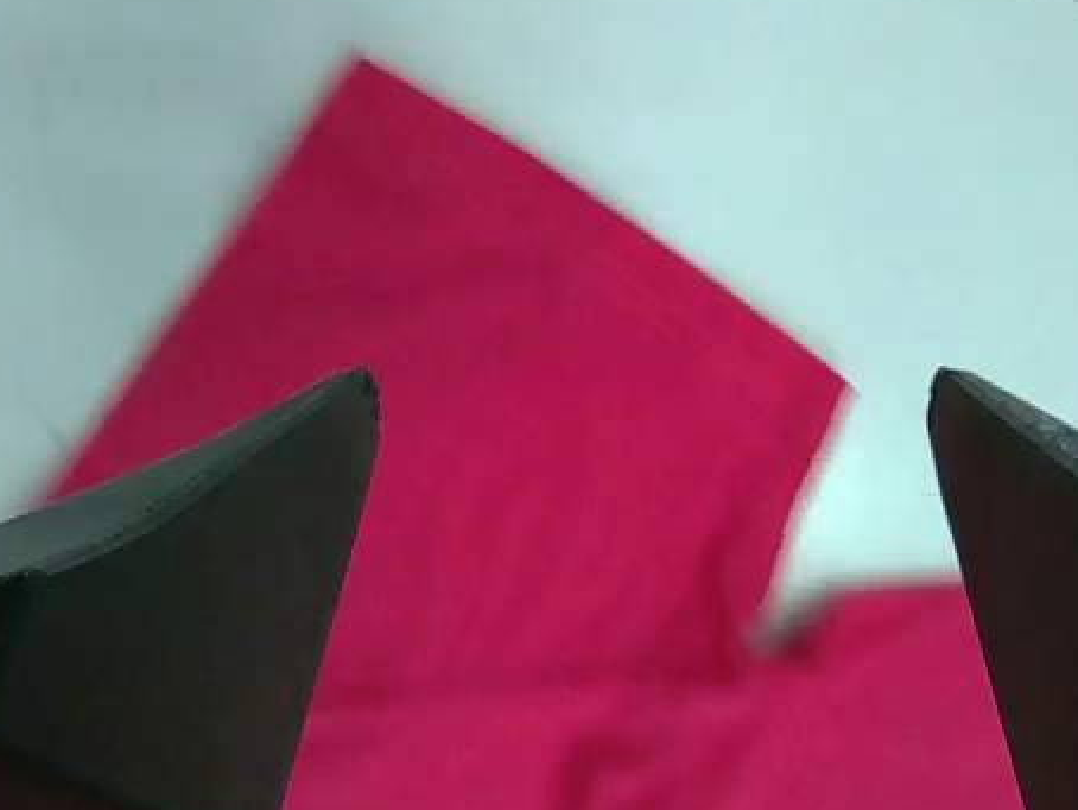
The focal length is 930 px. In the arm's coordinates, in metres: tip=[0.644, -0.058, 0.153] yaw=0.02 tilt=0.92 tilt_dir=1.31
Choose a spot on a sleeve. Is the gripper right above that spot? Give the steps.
Sleeve: at (514, 485)
Where the gripper would land: (504, 336)
Offset right in the picture ≈ 0.003 m
Offset up in the picture ≈ -0.044 m
Picture right, in the arm's axes = (cos(yaw), sin(yaw)) = (cos(0.02), sin(0.02)) = (1.000, 0.020)
Picture up, in the arm's axes = (-sin(yaw), cos(yaw)) = (-0.020, 1.000)
Move = offset right · picture right + offset up · picture up = 0.003 · (1.000, 0.020) + (-0.044) · (-0.020, 1.000) = (0.004, -0.044) m
New position = tip + move = (0.644, -0.058) + (0.004, -0.044) = (0.648, -0.102) m
Length of the move = √(0.004² + (-0.044)²) = 0.044 m
Lined up (within 0.02 m)? 0.044 ≥ 0.02, so no
